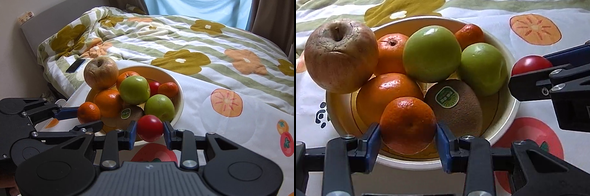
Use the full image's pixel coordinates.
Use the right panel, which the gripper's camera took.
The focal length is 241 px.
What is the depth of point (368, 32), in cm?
21.3
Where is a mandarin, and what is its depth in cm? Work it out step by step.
Pixel: (408, 124)
Edges: (403, 154), (411, 96)
Span in pixels = sqrt((411 - 403)^2 + (154 - 96)^2) = 59 px
Real span: about 3.5 cm
Depth = focal length * real span / span in pixels = 241 * 3.5 / 59 = 14.3 cm
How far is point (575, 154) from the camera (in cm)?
18.7
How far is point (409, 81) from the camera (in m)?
0.213
